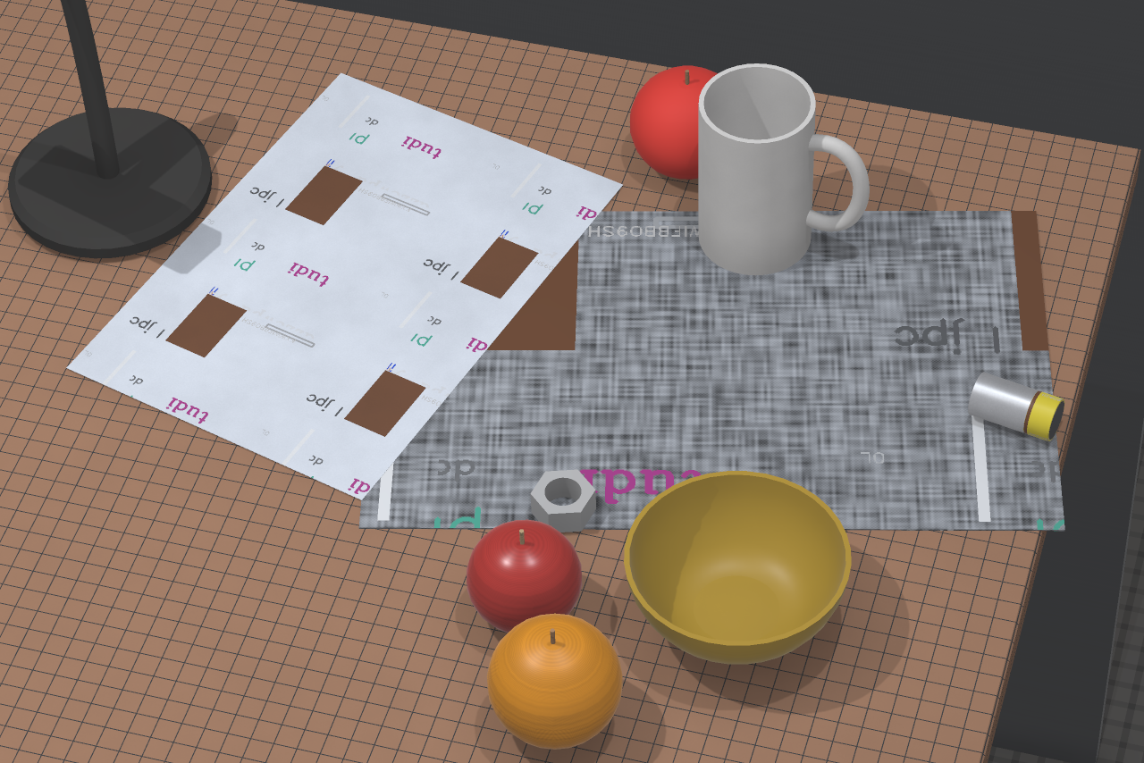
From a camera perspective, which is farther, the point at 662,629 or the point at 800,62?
the point at 800,62

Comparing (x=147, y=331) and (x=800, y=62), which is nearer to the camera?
(x=147, y=331)

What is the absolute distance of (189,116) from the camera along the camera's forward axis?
2.244 metres

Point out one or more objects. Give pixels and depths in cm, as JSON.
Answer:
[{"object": "battery", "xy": [1016, 406], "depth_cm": 202.5}, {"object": "bowl", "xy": [737, 565], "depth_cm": 197.5}]

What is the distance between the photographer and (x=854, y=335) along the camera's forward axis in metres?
2.098

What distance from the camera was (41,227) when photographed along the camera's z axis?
215.6 cm

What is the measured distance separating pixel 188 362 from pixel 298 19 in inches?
12.22

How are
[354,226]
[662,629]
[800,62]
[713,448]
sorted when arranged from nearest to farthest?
[662,629] < [713,448] < [354,226] < [800,62]

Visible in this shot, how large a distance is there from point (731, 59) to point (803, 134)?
483 mm

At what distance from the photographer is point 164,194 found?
2.170 m

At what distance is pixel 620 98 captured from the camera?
224.5cm

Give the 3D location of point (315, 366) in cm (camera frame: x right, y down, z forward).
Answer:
(-15.2, -0.9, 209.2)

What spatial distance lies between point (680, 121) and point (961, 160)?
18.6cm

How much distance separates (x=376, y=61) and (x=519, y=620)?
0.500 m

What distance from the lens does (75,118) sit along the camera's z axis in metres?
2.219

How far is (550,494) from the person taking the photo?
6.600ft

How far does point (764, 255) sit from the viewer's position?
83.54 inches

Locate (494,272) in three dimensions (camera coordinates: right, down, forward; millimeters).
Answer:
(-47, -66, 2141)
